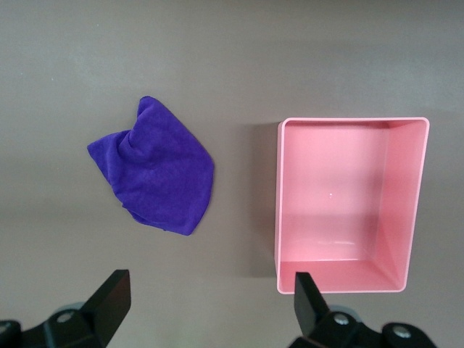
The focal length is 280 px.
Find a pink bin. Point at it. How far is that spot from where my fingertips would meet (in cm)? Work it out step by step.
Where the fingertips would meet: at (215, 277), depth ≈ 16.4 cm
Pink bin: at (350, 172), depth ≈ 56.9 cm
Ahead = object depth − fingertip depth = 56.9 − 16.4 = 40.5 cm
Right of the fingertips ≈ 24.8 cm
Down from the fingertips ≈ -6.6 cm
Straight-line distance = √(ahead² + right² + down²) = √(40.5² + 24.8² + (-6.6)²) = 47.9 cm
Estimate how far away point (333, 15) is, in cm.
50.5
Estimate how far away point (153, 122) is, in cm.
52.1
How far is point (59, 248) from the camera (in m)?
0.603
